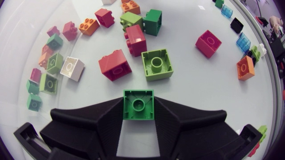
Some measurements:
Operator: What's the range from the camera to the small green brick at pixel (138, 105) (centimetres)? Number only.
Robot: 10.1
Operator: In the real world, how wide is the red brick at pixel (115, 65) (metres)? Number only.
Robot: 0.031
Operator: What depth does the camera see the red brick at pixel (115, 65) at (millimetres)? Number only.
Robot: 108
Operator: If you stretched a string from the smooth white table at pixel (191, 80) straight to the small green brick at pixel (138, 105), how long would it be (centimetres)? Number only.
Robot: 7.8
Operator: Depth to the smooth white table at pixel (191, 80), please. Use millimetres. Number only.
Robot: 121
